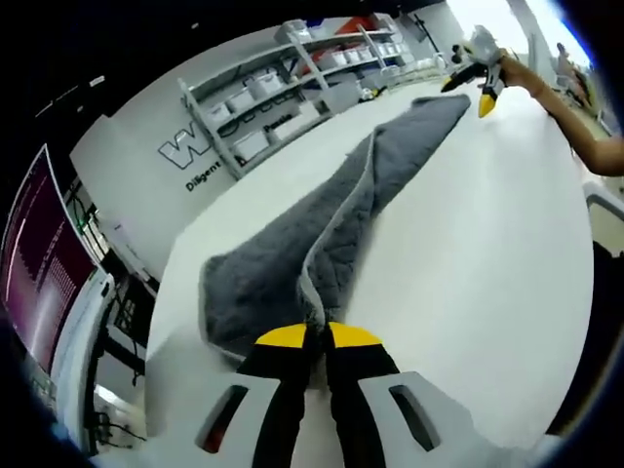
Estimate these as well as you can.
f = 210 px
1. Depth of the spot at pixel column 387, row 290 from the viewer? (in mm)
Roughly 144 mm from the viewpoint.
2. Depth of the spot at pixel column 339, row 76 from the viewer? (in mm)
Roughly 2900 mm from the viewpoint.
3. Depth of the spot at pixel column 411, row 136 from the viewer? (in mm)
Roughly 310 mm from the viewpoint.
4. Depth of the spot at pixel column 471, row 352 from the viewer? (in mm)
Roughly 78 mm from the viewpoint.
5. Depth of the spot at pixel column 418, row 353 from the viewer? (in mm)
Roughly 97 mm from the viewpoint.
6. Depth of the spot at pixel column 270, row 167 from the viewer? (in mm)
Roughly 795 mm from the viewpoint.
